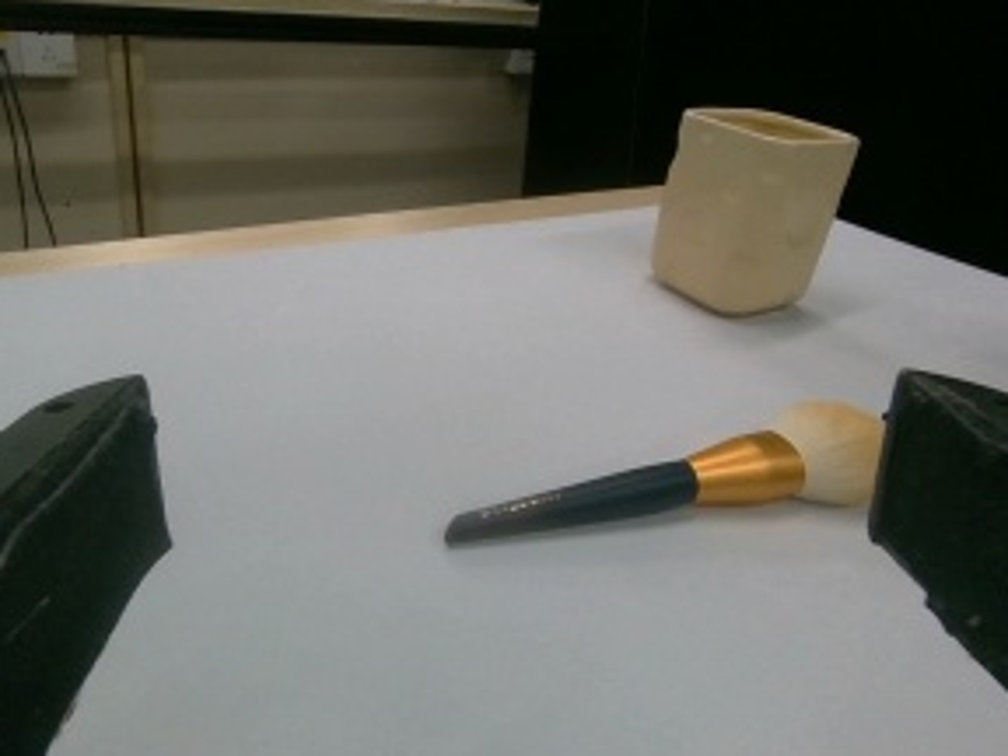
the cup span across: 100mm
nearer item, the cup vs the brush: The brush
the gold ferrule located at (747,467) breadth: 24mm
